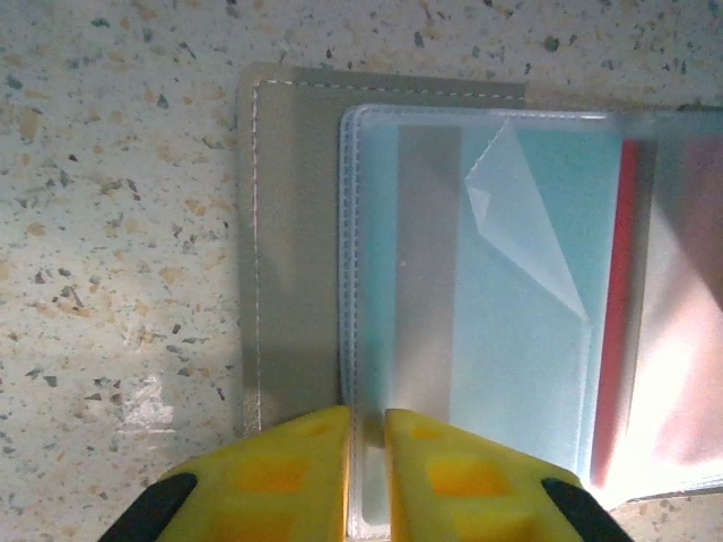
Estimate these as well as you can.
### Let me know the depth of pixel 103,500. (in centimetres) Number only.
9.6

### What is the true 3D distance from pixel 103,500 to pixel 470,381 in centimetres? Number only.
8.6

### What's the distance to pixel 412,104 from the camera position in centimetres? Number only.
9.4

